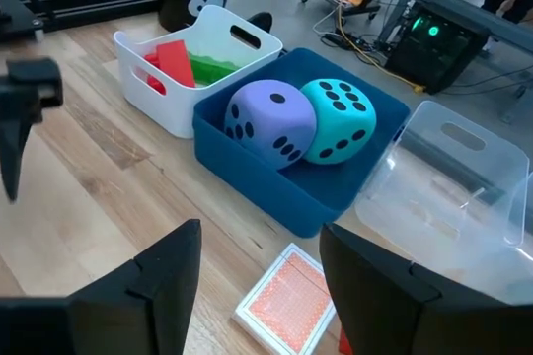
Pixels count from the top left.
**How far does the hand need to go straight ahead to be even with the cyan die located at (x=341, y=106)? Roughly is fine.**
0.27 meters

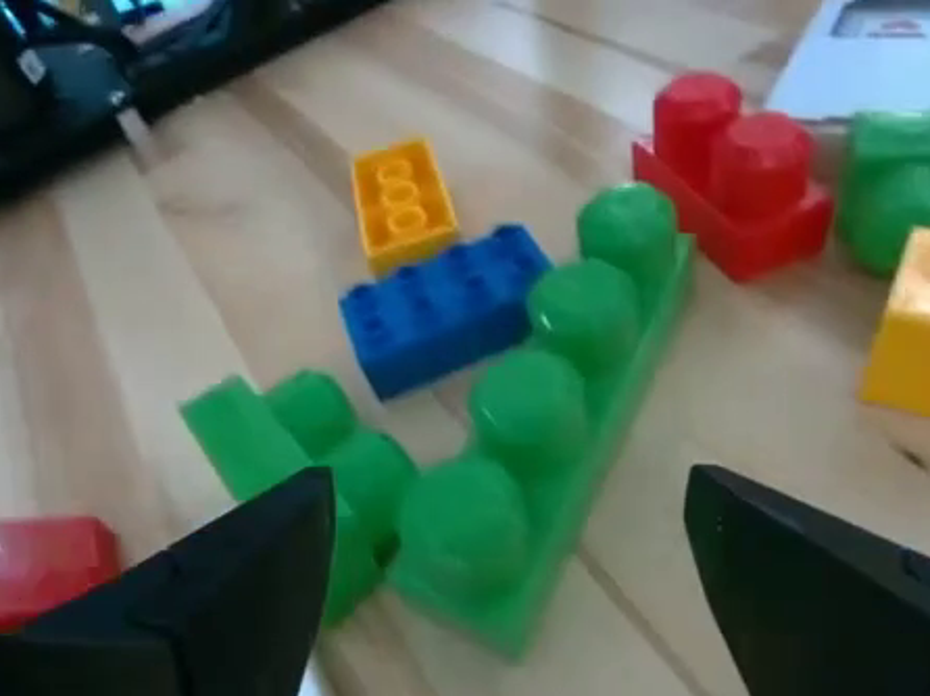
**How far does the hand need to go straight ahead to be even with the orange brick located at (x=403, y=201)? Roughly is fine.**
0.15 meters

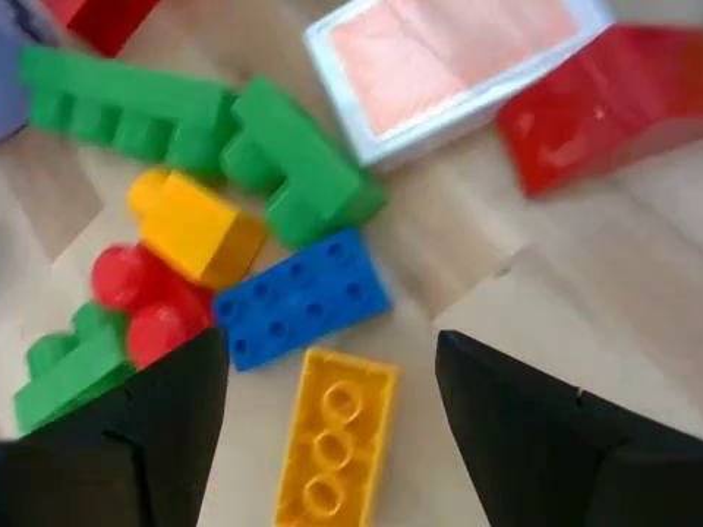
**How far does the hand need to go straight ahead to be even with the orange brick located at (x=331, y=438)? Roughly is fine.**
0.04 meters

